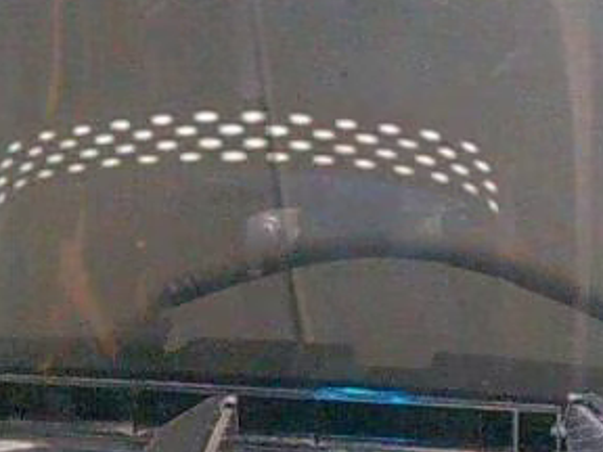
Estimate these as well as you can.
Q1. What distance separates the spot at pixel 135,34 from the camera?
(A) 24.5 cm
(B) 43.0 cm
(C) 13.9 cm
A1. (B) 43.0 cm

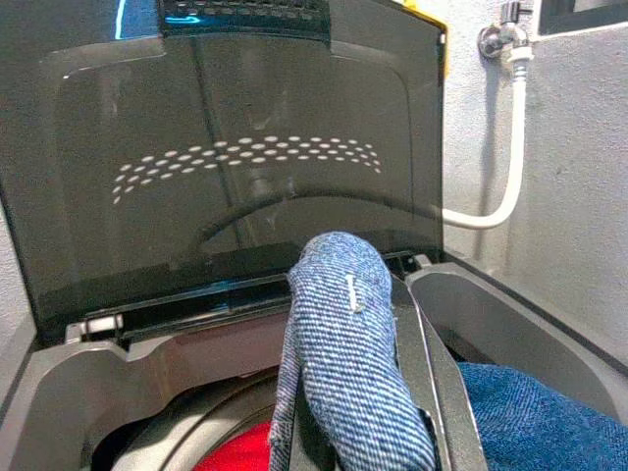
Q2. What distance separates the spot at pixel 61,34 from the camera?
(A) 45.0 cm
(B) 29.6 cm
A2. (B) 29.6 cm

